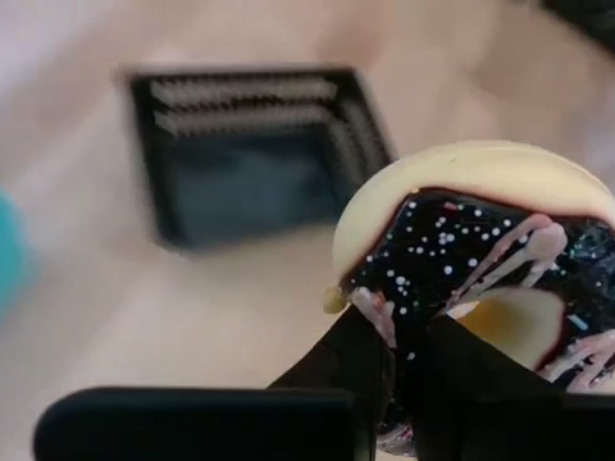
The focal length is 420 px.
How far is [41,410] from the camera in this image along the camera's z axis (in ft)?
0.740

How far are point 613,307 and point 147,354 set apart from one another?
0.233 m

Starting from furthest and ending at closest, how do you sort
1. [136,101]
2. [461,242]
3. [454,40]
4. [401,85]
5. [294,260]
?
[454,40]
[401,85]
[294,260]
[136,101]
[461,242]

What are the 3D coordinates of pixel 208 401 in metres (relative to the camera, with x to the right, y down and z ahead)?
(-0.008, 0.014, 0.036)

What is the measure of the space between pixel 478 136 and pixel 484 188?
33.8 centimetres

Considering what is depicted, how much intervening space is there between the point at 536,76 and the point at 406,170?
1.506 ft

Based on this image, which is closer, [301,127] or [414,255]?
[414,255]

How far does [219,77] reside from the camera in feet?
0.859

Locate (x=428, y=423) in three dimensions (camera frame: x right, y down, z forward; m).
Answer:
(0.022, 0.035, 0.072)

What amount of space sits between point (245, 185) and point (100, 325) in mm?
126

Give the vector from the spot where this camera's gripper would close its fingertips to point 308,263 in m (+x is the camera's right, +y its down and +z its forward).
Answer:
(-0.020, 0.003, 0.186)

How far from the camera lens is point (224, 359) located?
257 millimetres

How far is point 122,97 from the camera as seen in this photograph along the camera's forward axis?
0.308 m

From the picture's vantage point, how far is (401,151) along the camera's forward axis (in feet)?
1.163

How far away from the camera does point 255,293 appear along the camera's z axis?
0.276 metres

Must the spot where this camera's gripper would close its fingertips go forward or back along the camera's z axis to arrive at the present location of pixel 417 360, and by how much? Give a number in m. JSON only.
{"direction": "back", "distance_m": 0.031}

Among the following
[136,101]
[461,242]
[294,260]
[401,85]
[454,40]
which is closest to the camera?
[461,242]

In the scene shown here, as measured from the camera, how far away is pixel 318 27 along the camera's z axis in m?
0.387

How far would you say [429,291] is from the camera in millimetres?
84

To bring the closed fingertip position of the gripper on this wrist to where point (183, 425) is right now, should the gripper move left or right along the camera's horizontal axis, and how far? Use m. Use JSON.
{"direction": "left", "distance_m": 0.031}

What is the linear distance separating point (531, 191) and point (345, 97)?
24.2cm

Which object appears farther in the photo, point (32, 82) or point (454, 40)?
point (454, 40)

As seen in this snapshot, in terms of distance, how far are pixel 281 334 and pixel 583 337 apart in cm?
19.9

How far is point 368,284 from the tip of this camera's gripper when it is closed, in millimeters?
25

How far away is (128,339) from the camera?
0.249m

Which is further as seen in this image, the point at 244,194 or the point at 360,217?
the point at 244,194

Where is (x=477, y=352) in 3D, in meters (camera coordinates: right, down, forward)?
(0.029, 0.021, 0.067)
